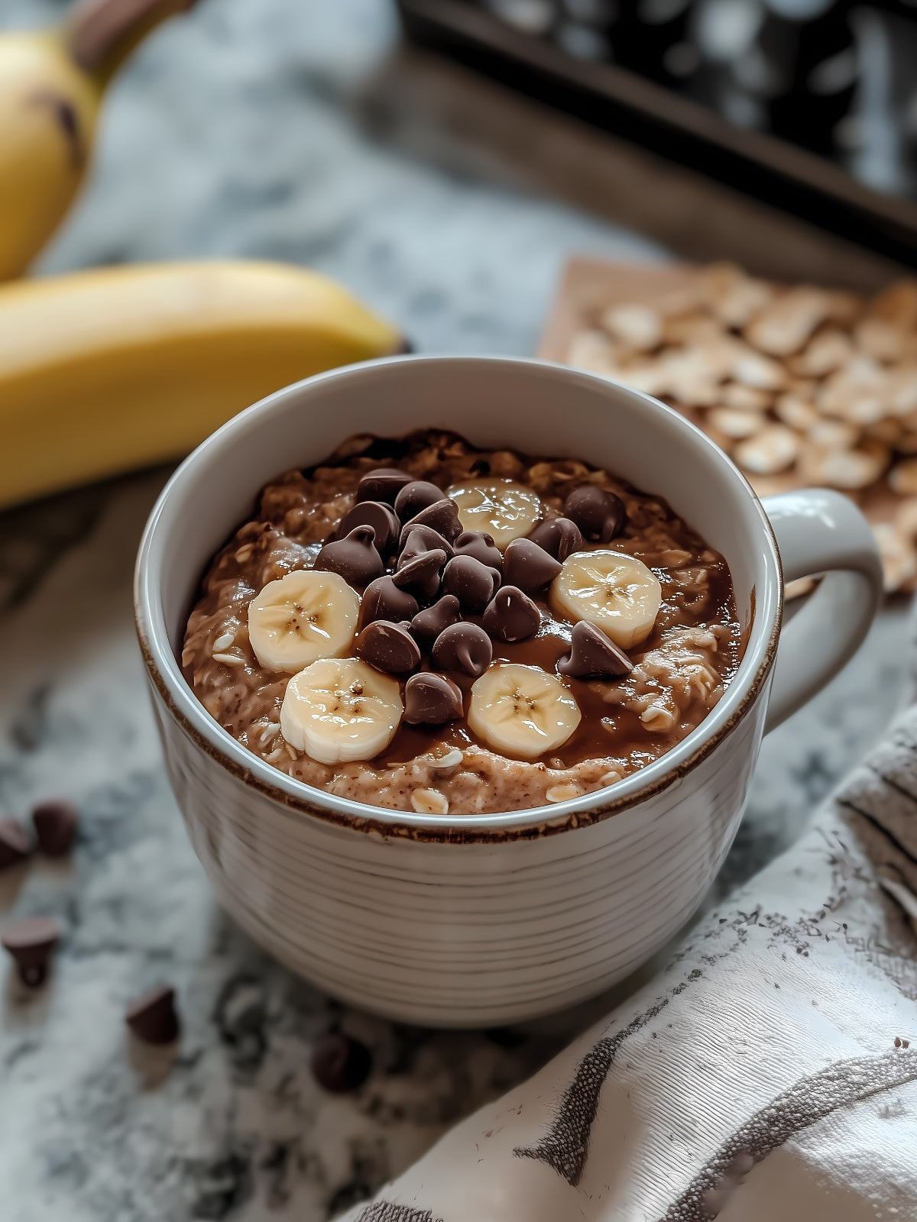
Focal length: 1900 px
### The mug rim: how wide?
Options: 16.7 cm | 25.7 cm | 10.8 cm | 39.5 cm
10.8 cm

### Along the viewing direction, how far away is the banana slice at column 340, row 710?
Options: 34.5 cm | 22.9 cm
34.5 cm

### Check whether the width of the chocolate chip at column 593, row 655 is under 3 cm.
Options: No | Yes
Yes

### What gripper opening do I need for the banana slice at column 340, row 710?
Options: 1.2 cm | 2.3 cm
2.3 cm

